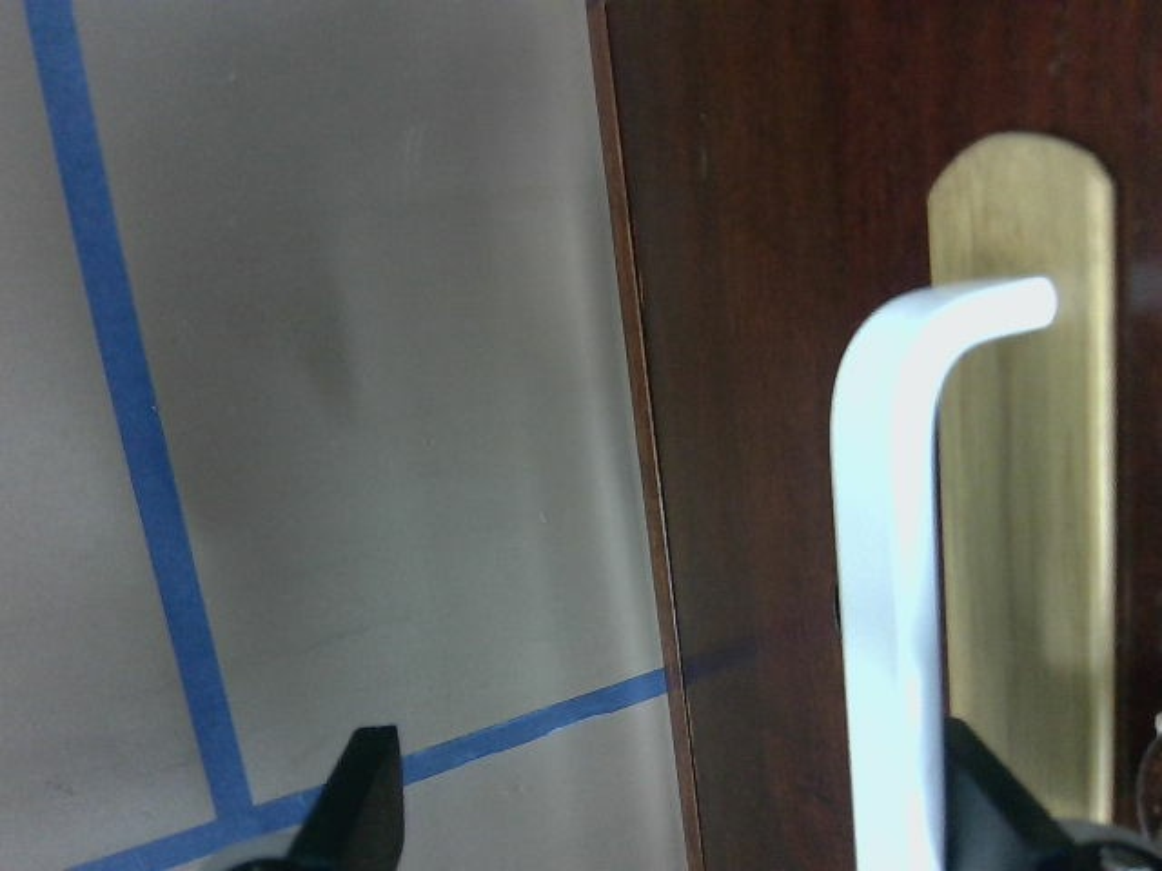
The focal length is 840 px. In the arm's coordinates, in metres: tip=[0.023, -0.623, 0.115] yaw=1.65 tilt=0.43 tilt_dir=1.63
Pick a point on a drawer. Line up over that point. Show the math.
Drawer: at (763, 456)
Spot straight below the gripper: (474, 584)
Gap right in the picture ≈ 0.054 m
Gap up in the picture ≈ 0.046 m
Picture right, in the arm's axes = (cos(yaw), sin(yaw)) = (cos(1.65), sin(1.65)) = (-0.079, 0.997)
Picture up, in the arm's axes = (-sin(yaw), cos(yaw)) = (-0.997, -0.079)
Move = gap right × picture right + gap up × picture up = 0.054 × (-0.079, 0.997) + 0.046 × (-0.997, -0.079) = (-0.050, 0.050) m
Goal = tip + move = (0.023, -0.623) + (-0.050, 0.050) = (-0.027, -0.573) m
Length of the move = √((-0.050)² + 0.050²) = 0.071 m
Lined up to begin with (within 0.02 m)? 0.071 ≥ 0.02, so no
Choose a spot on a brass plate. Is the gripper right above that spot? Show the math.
Brass plate: at (1017, 456)
Spot straight below the gripper: (474, 584)
Gap right in the picture ≈ 0.039 m
Gap up in the picture ≈ 0.057 m
Picture right, in the arm's axes = (cos(yaw), sin(yaw)) = (cos(1.65), sin(1.65)) = (-0.079, 0.997)
Picture up, in the arm's axes = (-sin(yaw), cos(yaw)) = (-0.997, -0.079)
Move = gap right × picture right + gap up × picture up = 0.039 × (-0.079, 0.997) + 0.057 × (-0.997, -0.079) = (-0.060, 0.034) m
Goal = tip + move = (0.023, -0.623) + (-0.060, 0.034) = (-0.037, -0.589) m
Length of the move = √((-0.060)² + 0.034²) = 0.069 m
Lined up (within 0.02 m)? 0.069 ≥ 0.02, so no
